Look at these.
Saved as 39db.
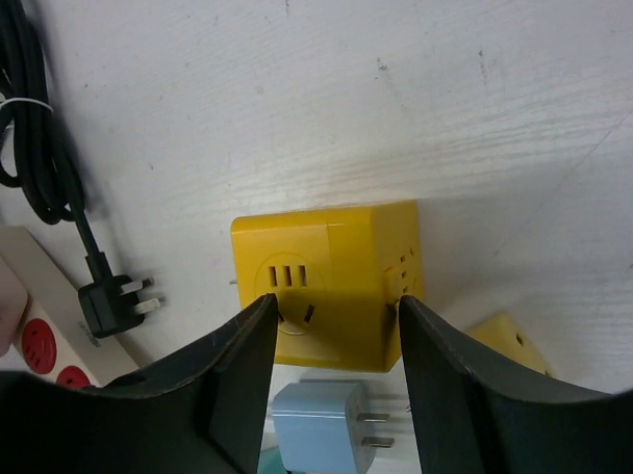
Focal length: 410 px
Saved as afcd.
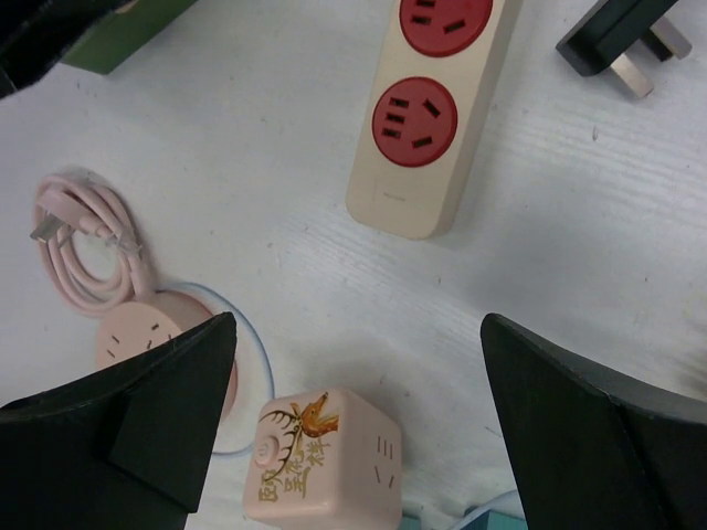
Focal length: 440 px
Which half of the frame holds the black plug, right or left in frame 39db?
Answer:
Left
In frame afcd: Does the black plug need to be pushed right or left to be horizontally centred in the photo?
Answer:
Left
